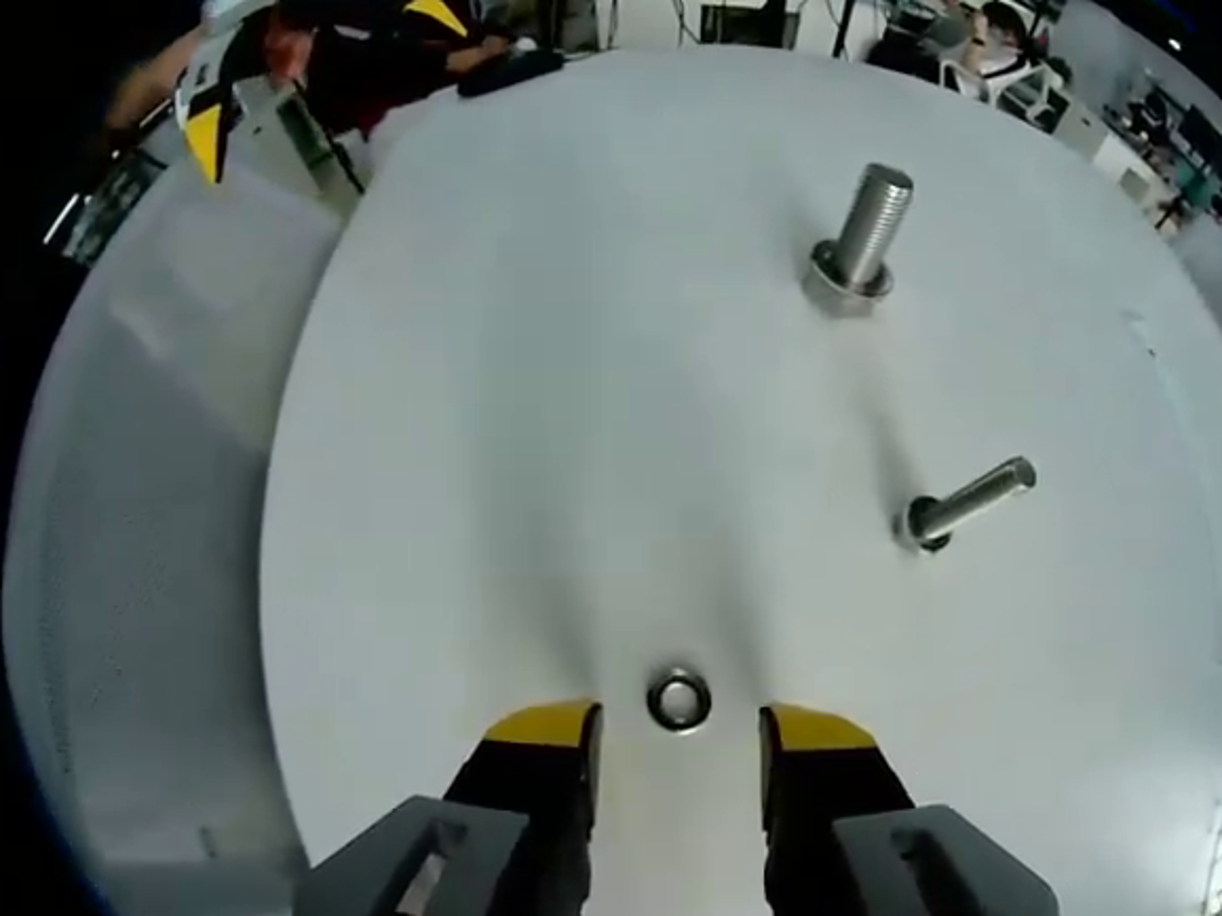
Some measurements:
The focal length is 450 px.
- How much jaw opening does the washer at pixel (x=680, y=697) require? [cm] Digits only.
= 1.9
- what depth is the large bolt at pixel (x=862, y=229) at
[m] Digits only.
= 0.124
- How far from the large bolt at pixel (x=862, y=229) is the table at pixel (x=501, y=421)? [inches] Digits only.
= 5.9
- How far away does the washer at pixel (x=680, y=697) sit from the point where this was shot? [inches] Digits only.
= 5.0
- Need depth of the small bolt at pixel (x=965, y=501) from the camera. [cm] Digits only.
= 10.8
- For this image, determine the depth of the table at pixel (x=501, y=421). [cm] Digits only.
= 15.4
